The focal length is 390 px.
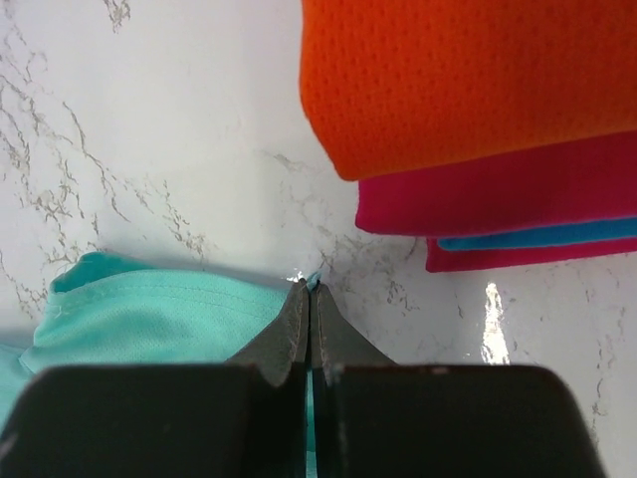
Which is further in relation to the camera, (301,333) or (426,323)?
(426,323)

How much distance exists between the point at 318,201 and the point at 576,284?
0.313ft

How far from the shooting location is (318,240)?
156mm

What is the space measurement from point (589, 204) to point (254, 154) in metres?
0.12

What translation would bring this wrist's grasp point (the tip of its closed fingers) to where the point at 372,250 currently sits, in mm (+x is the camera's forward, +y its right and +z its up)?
(1, 23, 17)

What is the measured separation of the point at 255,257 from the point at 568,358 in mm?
122

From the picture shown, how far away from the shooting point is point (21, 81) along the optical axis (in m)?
0.20

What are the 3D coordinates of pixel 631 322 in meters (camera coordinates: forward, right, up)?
(0.125, 0.102, -0.027)

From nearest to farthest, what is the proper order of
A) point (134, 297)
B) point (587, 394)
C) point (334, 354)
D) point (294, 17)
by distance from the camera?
1. point (334, 354)
2. point (587, 394)
3. point (294, 17)
4. point (134, 297)

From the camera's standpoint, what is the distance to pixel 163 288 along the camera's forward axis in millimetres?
172

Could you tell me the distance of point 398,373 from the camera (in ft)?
0.11

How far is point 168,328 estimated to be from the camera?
17.2cm

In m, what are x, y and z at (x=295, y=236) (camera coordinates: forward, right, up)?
(0.159, -0.009, 0.001)

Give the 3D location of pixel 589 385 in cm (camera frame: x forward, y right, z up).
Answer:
(13.0, 9.2, -4.9)

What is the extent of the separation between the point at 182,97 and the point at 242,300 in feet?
0.31

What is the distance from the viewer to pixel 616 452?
0.13m

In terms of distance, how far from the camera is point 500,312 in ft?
0.45

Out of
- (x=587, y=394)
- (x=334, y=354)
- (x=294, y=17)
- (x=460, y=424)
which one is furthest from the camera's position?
(x=294, y=17)

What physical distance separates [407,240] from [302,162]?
5.2 cm

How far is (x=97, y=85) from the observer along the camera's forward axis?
18.6 cm

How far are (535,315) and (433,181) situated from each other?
85 mm

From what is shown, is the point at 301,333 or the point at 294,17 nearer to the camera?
the point at 301,333

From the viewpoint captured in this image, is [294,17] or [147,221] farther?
[147,221]

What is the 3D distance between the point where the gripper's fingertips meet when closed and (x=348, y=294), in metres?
0.01

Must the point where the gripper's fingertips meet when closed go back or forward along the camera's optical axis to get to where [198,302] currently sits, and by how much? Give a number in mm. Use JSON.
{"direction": "forward", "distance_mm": 19}

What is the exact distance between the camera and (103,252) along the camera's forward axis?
0.19 metres

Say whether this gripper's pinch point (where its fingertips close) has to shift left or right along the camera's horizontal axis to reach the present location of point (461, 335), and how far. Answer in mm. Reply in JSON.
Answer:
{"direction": "right", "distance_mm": 55}
